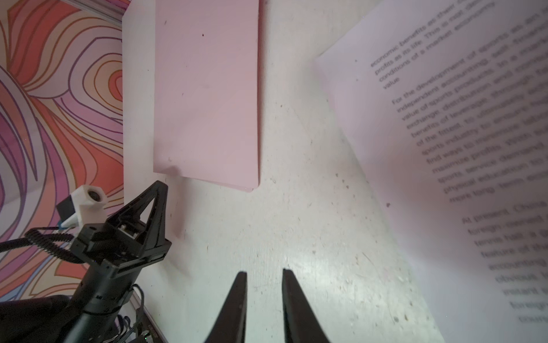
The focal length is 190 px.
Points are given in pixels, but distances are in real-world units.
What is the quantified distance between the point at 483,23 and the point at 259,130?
158 mm

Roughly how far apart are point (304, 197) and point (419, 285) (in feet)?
0.289

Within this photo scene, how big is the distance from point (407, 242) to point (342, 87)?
0.342 ft

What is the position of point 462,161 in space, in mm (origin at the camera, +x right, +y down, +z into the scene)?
(100, -5, 110)

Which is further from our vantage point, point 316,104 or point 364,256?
point 316,104

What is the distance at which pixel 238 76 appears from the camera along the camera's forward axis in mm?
219

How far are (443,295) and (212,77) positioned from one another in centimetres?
28.4

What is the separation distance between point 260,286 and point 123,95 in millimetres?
604

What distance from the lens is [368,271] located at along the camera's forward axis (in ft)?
0.460

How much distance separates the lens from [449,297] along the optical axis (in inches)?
4.50

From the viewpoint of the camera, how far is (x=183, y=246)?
0.314 m

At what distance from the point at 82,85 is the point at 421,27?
29.54 inches

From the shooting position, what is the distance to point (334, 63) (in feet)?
0.485

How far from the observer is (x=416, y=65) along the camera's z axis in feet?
0.396

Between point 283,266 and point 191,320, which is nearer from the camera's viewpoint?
point 283,266

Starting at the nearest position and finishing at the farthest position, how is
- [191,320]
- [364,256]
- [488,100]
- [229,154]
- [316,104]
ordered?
[488,100] → [364,256] → [316,104] → [229,154] → [191,320]

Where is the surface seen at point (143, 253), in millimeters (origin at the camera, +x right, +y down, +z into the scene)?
(-164, 97, 236)

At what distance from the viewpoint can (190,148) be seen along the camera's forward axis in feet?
0.944

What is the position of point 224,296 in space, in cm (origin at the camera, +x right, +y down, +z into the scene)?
(-6.4, 14.9, 24.6)

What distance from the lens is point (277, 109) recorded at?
0.186m

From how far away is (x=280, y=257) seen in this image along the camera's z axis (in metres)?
0.189

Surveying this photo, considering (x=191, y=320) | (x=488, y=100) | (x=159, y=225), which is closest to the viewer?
(x=488, y=100)
